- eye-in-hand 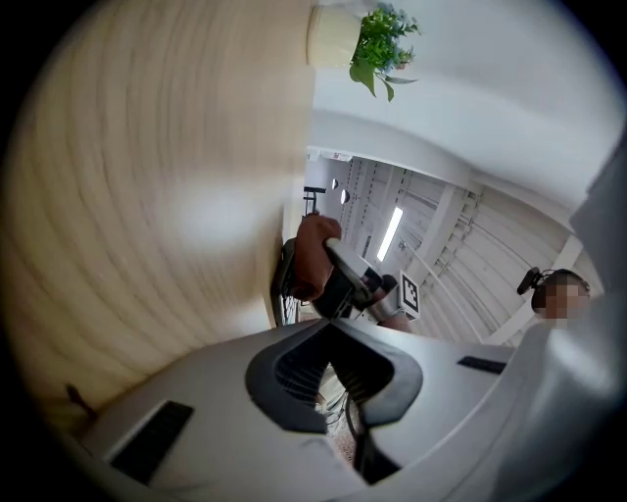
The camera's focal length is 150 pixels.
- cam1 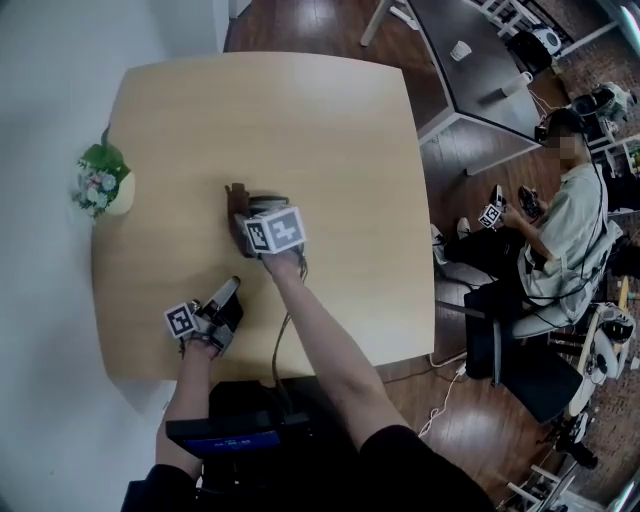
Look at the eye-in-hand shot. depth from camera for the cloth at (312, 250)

Roughly 0.199 meters.

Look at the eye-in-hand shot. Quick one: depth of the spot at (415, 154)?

Roughly 1.109 meters.

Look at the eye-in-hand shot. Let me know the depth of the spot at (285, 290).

Roughly 0.175 meters.

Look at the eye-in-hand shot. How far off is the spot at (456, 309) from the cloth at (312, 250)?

Roughly 2.709 meters.

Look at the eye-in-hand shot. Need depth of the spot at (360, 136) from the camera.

Roughly 1.024 meters.

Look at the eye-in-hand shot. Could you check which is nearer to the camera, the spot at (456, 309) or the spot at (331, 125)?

The spot at (331, 125).

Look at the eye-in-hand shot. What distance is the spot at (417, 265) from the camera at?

Roughly 2.315 meters.

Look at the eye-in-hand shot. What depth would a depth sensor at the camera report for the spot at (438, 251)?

Roughly 2.104 meters.

